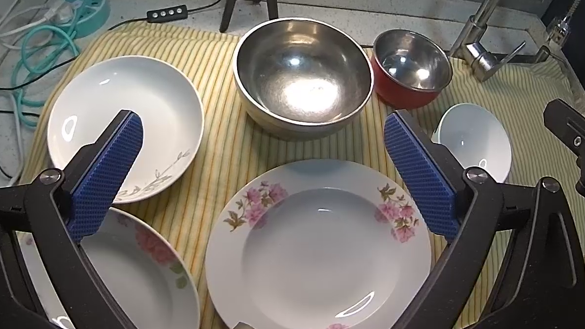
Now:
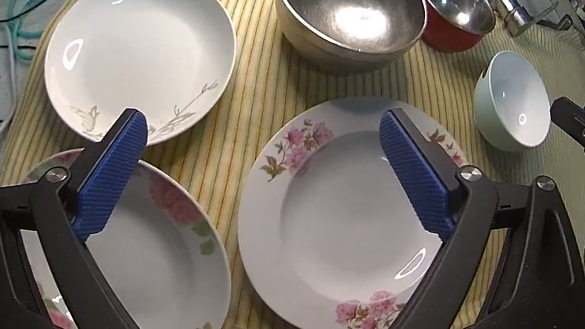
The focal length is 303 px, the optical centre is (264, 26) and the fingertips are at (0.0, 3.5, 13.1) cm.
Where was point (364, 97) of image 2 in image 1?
[319, 160]
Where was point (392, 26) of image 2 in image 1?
[345, 94]
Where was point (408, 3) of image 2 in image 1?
[359, 71]
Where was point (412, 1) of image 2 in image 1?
[363, 70]
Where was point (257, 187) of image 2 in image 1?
[221, 235]
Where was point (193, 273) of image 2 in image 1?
[172, 304]
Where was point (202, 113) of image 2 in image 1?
[177, 176]
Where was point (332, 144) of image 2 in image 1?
[287, 200]
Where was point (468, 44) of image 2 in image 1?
[424, 101]
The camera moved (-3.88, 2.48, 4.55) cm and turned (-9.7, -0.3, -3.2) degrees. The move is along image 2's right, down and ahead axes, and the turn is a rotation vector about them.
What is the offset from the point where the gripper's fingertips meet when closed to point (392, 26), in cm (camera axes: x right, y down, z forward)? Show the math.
Same point in image 1: (345, 94)
Lens distortion: too large to triangulate
Estimated depth ≈ 28.1 cm
Right of the camera ≈ 12.7 cm
Down from the camera ≈ 0.0 cm
Offset = (right, down, depth) − fingertips = (12.7, 0.0, 28.1) − (0.0, 3.5, 13.1) = (12.7, -3.5, 15.0) cm
If I closed now, would that point be between the fingertips? no
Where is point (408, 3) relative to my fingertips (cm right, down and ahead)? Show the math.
Same point in image 1: (359, 71)
Lens distortion: too large to triangulate
Estimated depth ≈ 27.6 cm
Right of the camera ≈ 14.3 cm
Down from the camera ≈ -2.3 cm
Offset = (right, down, depth) − fingertips = (14.3, -2.3, 27.6) − (0.0, 3.5, 13.1) = (14.3, -5.8, 14.5) cm
If I closed now, would that point be between the fingertips? no
